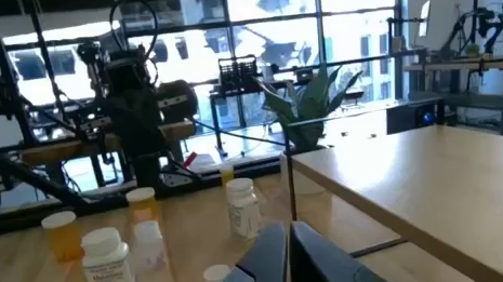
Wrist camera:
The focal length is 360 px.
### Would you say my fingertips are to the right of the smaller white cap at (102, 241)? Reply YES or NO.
YES

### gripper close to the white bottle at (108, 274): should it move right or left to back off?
Right

